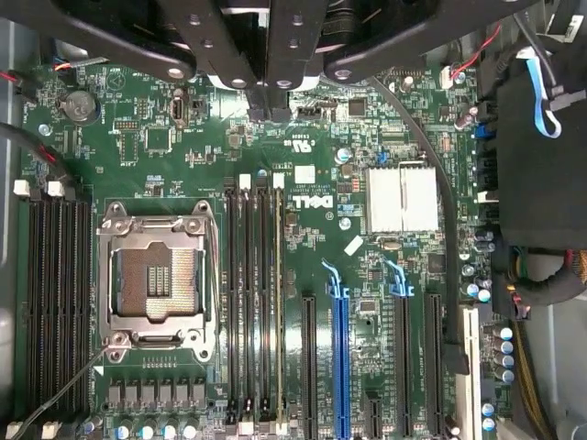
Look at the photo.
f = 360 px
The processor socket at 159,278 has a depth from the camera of 9.1 inches.
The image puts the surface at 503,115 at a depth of 8.5 inches.
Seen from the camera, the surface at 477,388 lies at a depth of 8.8 inches.
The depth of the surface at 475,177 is 9.7 inches.
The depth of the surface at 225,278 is 9.2 inches.
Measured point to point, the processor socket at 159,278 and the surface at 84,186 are 3.0 inches apart.
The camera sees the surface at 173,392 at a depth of 9.0 inches.
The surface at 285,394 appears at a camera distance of 9.1 inches.
